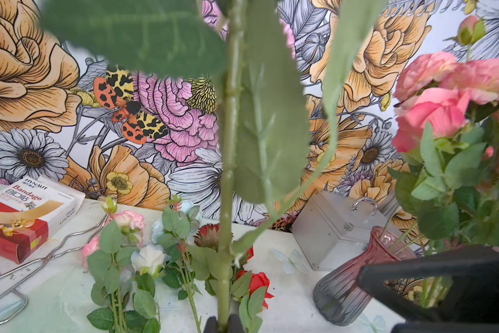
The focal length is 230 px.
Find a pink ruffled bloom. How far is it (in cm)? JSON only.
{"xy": [438, 107], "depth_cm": 26.8}
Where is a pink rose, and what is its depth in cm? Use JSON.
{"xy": [429, 68], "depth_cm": 31.3}
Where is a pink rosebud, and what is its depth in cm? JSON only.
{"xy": [91, 246], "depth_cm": 38.8}
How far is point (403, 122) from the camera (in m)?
0.294
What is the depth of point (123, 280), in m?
0.411
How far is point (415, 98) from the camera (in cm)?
27.7
